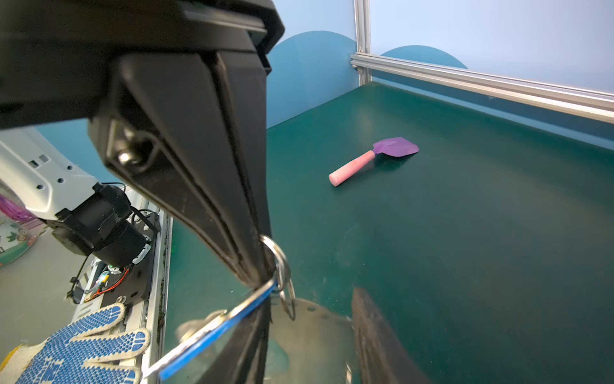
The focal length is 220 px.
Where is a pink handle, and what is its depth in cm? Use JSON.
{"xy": [352, 167], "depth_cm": 42.1}
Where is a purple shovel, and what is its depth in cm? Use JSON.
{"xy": [395, 147], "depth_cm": 44.8}
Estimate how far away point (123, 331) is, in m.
0.310
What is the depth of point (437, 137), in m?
0.470
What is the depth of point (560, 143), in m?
0.381
